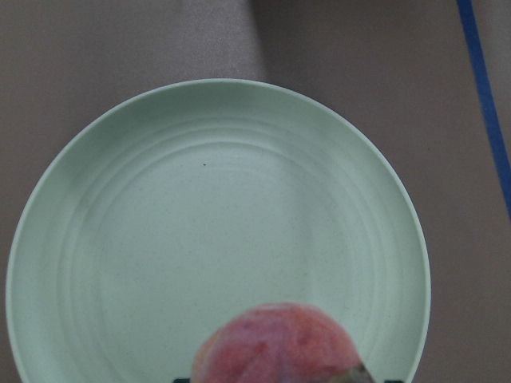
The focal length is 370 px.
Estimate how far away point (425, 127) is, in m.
0.246
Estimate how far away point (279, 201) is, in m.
0.230
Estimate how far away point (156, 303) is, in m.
0.218
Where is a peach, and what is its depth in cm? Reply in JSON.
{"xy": [288, 342], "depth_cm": 19.9}
